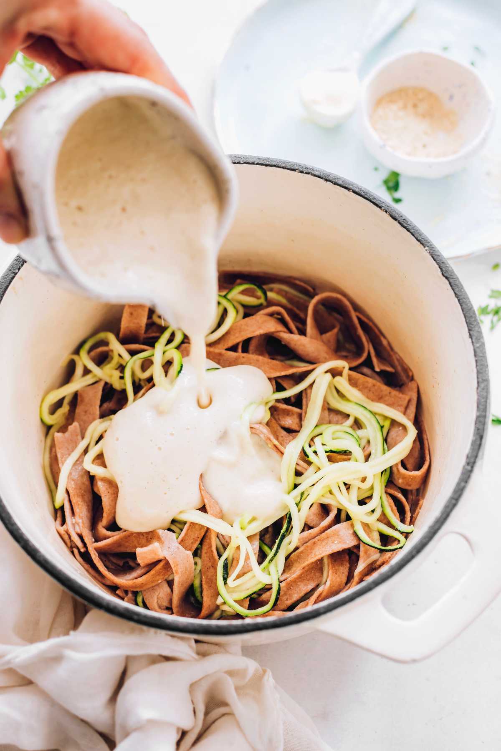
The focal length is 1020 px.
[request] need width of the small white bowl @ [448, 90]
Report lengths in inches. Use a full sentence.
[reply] Width-wise, the small white bowl @ [448, 90] comes in at 3 in.
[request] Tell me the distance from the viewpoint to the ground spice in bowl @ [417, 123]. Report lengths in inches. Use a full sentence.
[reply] In camera coordinates, the ground spice in bowl @ [417, 123] has a depth of 22 in.
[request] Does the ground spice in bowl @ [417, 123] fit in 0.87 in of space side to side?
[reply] No
